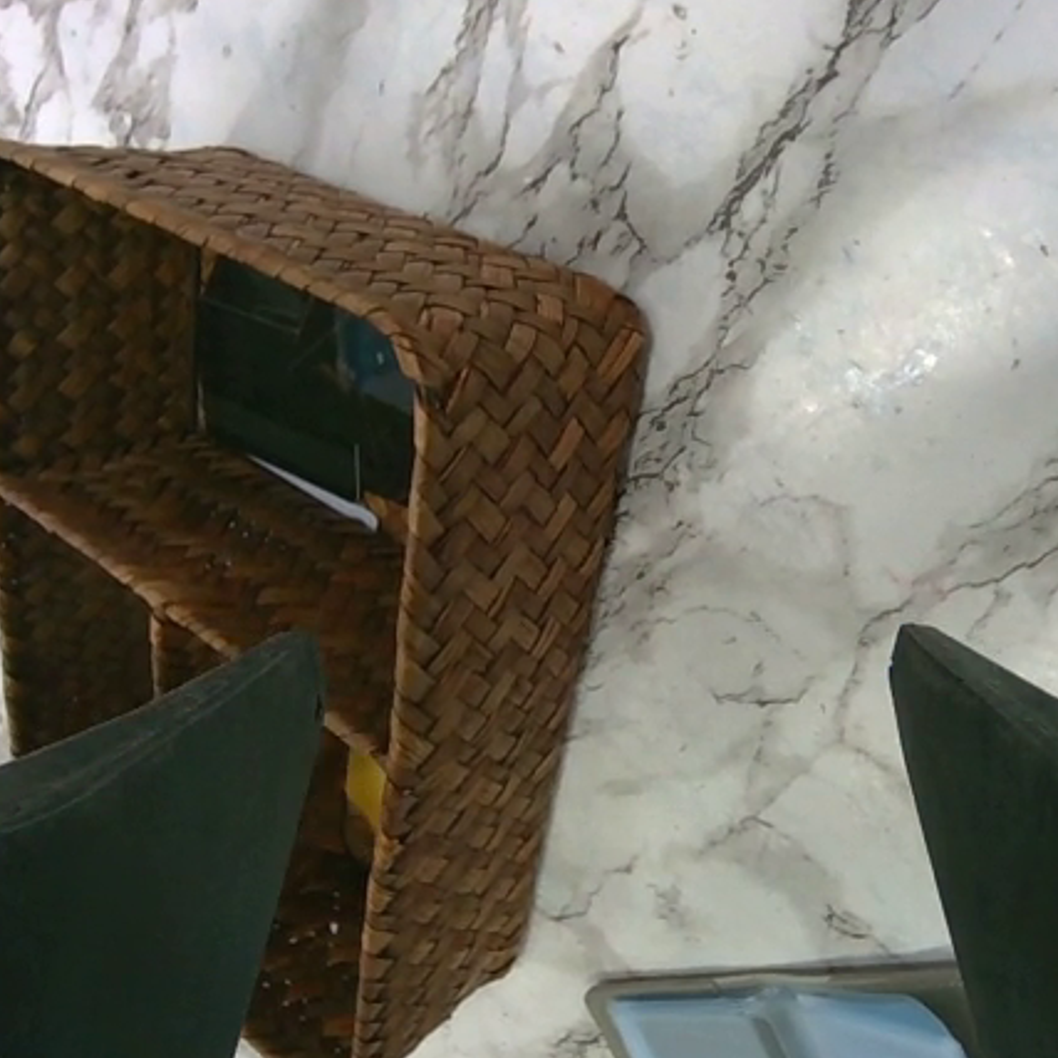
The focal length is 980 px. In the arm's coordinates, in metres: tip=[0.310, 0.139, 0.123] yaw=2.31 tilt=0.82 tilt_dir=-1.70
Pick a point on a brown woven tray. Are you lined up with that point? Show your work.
Brown woven tray: pixel (149, 553)
Where the gripper would land if lowered straight down: (872, 500)
Gap right in the picture ≈ -0.195 m
Gap up in the picture ≈ -0.027 m
Picture right, in the arm's axes = (cos(yaw), sin(yaw)) = (cos(2.31), sin(2.31)) = (-0.674, 0.739)
Picture up, in the arm's axes = (-sin(yaw), cos(yaw)) = (-0.739, -0.674)
Move = gap right * picture right + gap up * picture up = -0.195 * (-0.674, 0.739) + (-0.027) * (-0.739, -0.674) = (0.151, -0.126) m
New position = tip + move = (0.310, 0.139) + (0.151, -0.126) = (0.461, 0.013) m
Distance to move = sqrt(0.151^2 + (-0.126)^2) = 0.197 m
Lined up (within 0.02 m)? 0.197 >= 0.02, so no
